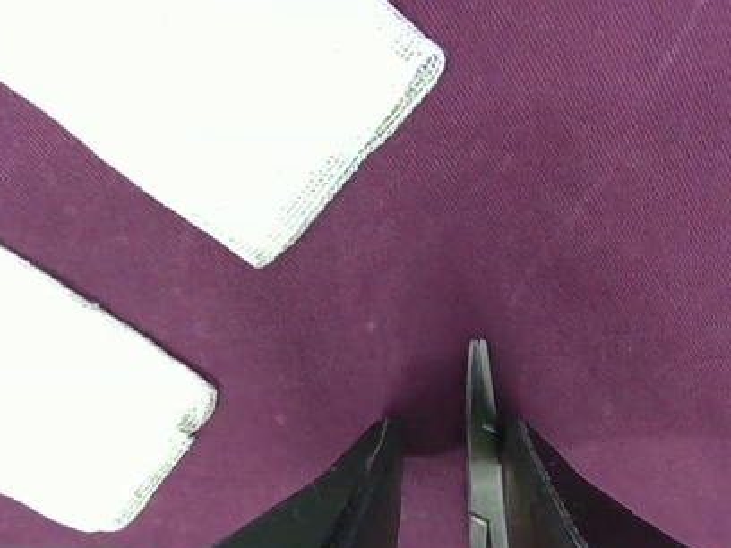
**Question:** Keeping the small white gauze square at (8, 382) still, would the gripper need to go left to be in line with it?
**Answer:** yes

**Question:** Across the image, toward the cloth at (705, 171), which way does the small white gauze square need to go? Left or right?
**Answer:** right

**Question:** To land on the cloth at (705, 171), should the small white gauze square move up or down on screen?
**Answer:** up

